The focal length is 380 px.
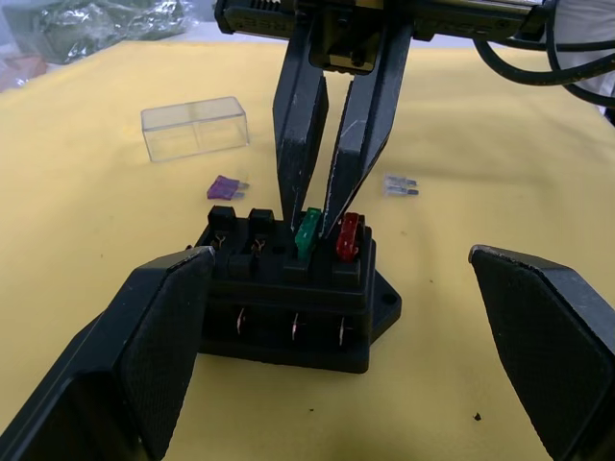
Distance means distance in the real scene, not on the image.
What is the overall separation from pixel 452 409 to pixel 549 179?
0.148 metres

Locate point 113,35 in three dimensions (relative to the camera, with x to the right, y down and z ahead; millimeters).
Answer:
(-283, -282, 545)

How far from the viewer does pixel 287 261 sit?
11.7 cm

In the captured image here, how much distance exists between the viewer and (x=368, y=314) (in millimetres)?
115

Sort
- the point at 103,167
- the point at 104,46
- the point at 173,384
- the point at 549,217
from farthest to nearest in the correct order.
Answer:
1. the point at 104,46
2. the point at 103,167
3. the point at 549,217
4. the point at 173,384

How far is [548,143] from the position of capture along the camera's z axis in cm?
23.1

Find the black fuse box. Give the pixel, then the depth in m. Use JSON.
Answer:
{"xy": [289, 293], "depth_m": 0.115}

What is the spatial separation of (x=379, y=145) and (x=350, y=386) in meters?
0.074

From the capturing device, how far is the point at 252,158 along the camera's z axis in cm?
23.6

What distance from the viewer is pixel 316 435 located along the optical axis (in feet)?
0.349

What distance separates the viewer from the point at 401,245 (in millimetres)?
165

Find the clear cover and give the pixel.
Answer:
[194,127]

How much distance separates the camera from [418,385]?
0.115 meters

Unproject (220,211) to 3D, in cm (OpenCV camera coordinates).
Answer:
(-3.0, -0.6, 13.1)

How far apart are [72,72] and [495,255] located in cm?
48.9

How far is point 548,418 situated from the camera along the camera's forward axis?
0.071 meters

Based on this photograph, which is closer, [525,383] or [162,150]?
[525,383]

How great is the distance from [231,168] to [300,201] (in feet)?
0.355

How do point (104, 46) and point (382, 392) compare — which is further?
point (104, 46)
